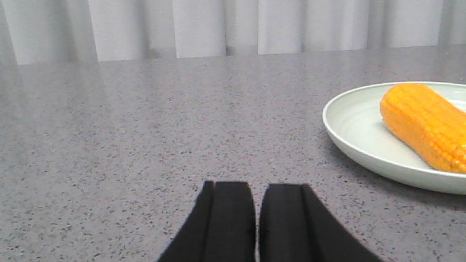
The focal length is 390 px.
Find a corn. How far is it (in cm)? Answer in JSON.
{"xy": [454, 143], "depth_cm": 28.0}
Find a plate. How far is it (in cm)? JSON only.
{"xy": [351, 118], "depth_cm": 38.6}
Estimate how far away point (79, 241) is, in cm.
24.5
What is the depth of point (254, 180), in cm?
30.4
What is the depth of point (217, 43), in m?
0.70
